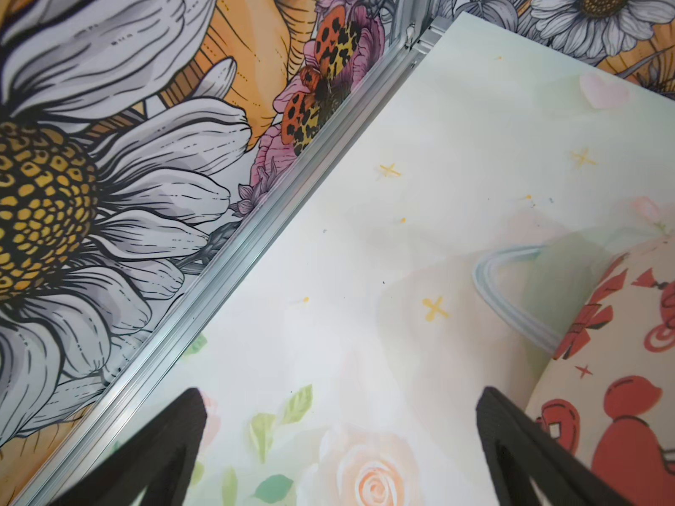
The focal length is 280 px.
> From this vantage point, how far off is the spot at (x=60, y=397)? Tell me briefly.
Its depth is about 24.0 centimeters.
> What's the camera's distance to the spot at (x=196, y=117)? Tell me briefly.
About 20.6 centimeters.
> By how much does the camera's distance to the spot at (x=101, y=113) exceed its distance to the spot at (x=141, y=459)? Tell me briefly.
About 8.6 centimeters further away.
> How far does the spot at (x=600, y=118) lie from the point of view of this shot? Tell me briefly.
That's 29.5 centimeters.
> Does the spot at (x=335, y=155) sit beyond the 10 centimeters mark from the camera?
yes
> depth of the spot at (x=235, y=176)
Tell me briefly.
Roughly 27.6 centimeters.
